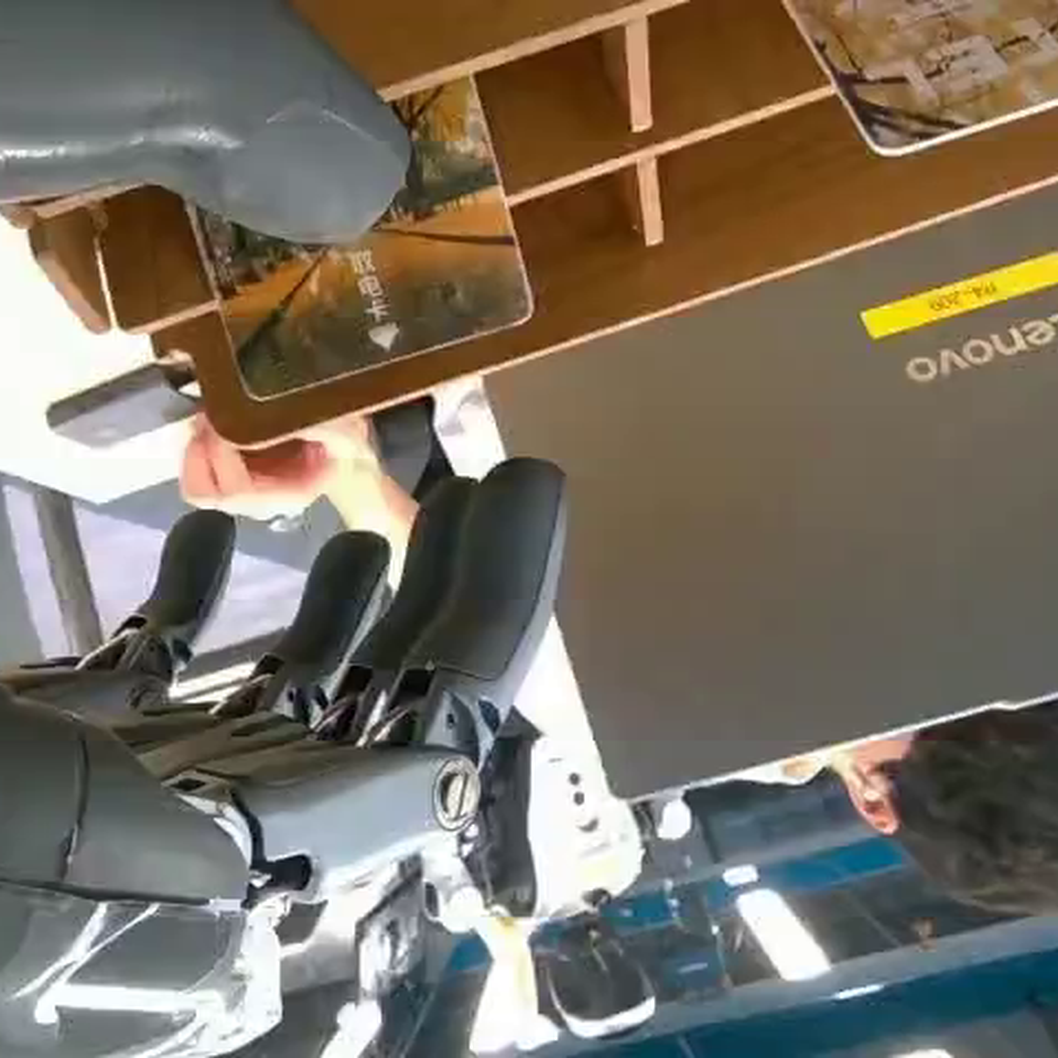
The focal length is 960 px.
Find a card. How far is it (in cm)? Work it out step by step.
Position in the image: (333, 309)
Edges: (214, 285), (503, 197)
Size in the image = sqrt((503 - 214)**2 + (285 - 197)**2) = 302 px
True size ~ 5.2 cm
Distance = focal length * true size / size in the image = 960 * 5.2 / 302 = 16.5 cm
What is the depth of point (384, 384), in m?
0.19
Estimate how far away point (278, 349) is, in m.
0.17
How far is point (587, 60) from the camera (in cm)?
16.8
